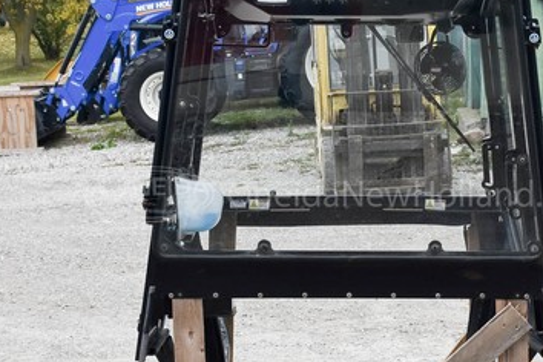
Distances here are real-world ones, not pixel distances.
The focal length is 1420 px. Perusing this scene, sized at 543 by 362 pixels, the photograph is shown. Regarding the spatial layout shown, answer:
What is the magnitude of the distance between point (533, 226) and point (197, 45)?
1.15 m

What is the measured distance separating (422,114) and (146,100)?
1411cm

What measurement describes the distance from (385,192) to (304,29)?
56 centimetres

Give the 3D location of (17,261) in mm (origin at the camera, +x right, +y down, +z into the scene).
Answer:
(-1871, 595, 10626)

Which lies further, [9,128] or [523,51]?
[9,128]

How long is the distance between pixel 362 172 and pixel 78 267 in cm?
603

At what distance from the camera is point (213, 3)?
4.31m

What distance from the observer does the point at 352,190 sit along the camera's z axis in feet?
14.8

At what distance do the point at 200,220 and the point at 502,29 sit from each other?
109 centimetres

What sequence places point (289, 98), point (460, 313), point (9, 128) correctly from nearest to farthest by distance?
point (289, 98) < point (460, 313) < point (9, 128)

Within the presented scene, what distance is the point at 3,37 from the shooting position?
45.7 metres

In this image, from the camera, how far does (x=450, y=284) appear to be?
13.4 ft

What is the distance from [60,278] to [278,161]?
5.66m

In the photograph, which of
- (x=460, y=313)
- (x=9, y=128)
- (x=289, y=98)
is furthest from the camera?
(x=9, y=128)

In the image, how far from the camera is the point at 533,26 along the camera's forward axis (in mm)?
4185

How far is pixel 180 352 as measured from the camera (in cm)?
418

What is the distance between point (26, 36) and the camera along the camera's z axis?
35607 mm

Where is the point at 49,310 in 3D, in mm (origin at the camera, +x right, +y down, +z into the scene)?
(-1377, 807, 8938)

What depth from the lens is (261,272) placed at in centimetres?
415

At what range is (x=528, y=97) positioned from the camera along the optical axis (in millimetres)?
4261

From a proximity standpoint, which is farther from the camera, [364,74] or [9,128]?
[9,128]

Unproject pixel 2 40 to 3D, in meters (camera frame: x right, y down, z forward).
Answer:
(-8.36, -4.36, 44.88)

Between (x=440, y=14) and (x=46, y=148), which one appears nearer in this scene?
(x=440, y=14)
